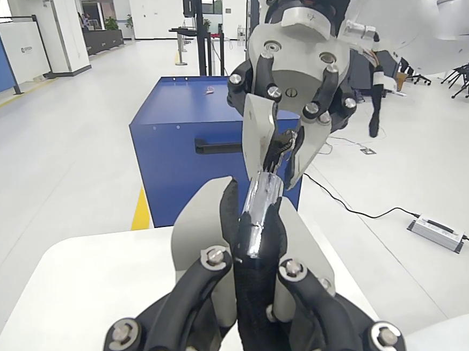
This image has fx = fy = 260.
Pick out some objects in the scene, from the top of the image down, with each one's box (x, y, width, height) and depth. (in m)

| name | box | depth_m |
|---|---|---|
| blue metal cabinet | [130, 77, 168, 150] | 0.568 |
| white power adapter | [407, 215, 57, 38] | 1.432 |

